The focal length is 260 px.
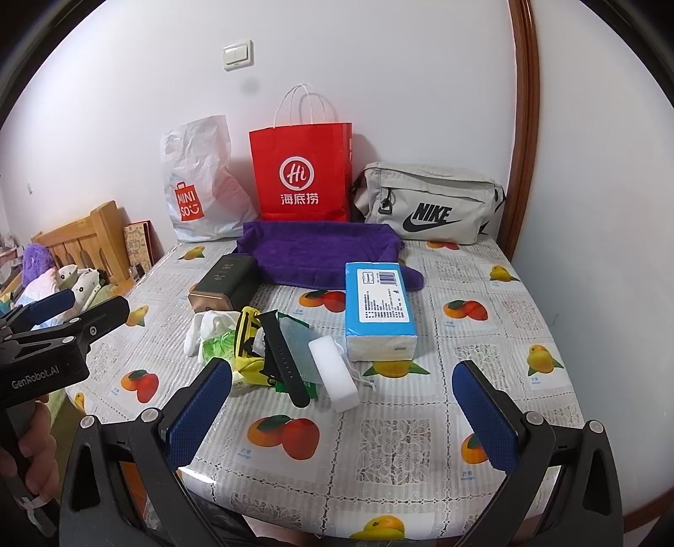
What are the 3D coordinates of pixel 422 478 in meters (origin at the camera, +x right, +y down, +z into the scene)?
(0.083, 0.201, 0.206)

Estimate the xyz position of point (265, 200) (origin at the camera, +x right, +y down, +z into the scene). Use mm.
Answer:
(-199, -221, 622)

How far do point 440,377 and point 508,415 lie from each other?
269 millimetres

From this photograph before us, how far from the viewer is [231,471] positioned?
21.0 centimetres

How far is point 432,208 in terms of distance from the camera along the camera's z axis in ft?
1.84

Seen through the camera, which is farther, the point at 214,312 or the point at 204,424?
the point at 214,312

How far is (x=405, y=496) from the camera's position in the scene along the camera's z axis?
0.19 metres

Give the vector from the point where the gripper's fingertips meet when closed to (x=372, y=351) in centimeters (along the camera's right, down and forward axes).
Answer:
(3.7, 4.7, 19.5)

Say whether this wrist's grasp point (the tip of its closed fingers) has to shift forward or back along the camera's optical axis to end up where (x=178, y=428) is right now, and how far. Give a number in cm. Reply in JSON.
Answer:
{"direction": "back", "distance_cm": 6.8}

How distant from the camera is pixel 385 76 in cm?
50.4

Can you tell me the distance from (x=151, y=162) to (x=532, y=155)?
1225 millimetres

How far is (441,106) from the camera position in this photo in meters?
0.53

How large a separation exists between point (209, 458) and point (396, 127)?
0.78 m

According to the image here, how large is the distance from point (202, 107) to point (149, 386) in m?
0.76

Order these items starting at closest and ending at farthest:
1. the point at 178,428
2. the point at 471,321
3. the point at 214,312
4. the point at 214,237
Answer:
the point at 178,428, the point at 214,312, the point at 471,321, the point at 214,237

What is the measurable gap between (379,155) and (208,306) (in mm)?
567

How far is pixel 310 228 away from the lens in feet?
2.03

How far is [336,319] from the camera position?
0.41m

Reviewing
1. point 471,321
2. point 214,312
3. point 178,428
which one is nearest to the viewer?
point 178,428

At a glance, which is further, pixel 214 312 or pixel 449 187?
pixel 449 187

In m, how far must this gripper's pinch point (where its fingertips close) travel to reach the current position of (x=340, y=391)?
0.14

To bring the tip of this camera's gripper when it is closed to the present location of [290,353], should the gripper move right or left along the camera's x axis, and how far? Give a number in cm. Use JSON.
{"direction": "left", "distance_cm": 6.4}

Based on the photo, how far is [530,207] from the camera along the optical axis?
58.2 cm

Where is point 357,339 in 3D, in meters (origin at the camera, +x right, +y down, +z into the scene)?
(0.017, 0.064, 0.309)

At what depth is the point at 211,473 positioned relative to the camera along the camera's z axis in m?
0.20

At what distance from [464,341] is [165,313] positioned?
52.8 cm

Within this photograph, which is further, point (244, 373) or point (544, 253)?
point (544, 253)
